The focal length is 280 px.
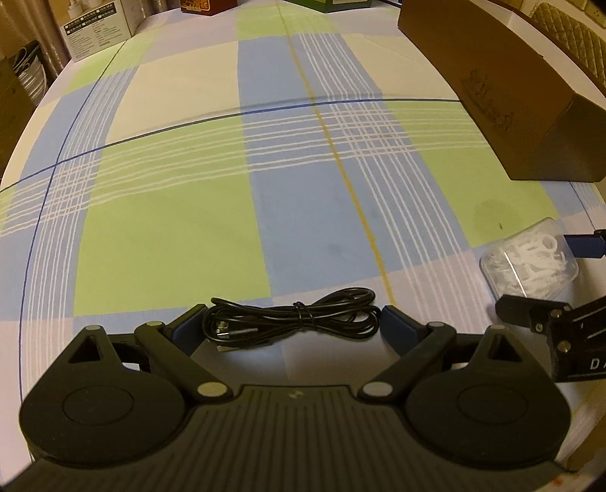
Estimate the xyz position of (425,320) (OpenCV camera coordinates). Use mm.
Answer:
(79, 49, 155)

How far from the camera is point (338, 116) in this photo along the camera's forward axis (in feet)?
0.780

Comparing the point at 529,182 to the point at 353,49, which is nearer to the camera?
the point at 529,182

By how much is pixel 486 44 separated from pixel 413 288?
259 mm

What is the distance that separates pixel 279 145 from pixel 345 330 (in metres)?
0.152

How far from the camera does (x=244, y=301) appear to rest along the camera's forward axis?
16.2cm

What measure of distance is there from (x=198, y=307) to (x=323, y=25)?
1.392ft

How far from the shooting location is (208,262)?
0.567ft

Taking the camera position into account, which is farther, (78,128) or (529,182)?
(78,128)

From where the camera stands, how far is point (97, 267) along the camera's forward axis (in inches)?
6.66

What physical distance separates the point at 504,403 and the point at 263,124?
9.69 inches

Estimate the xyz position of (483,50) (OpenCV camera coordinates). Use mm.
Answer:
(193, -195, 192)

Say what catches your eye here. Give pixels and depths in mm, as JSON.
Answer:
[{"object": "brown cardboard box", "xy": [511, 94], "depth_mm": 177}]

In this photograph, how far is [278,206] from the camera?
0.193 metres

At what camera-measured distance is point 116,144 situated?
225 mm

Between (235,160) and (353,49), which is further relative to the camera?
(353,49)

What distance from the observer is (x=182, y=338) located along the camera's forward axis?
0.351 feet

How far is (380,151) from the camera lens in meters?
0.219
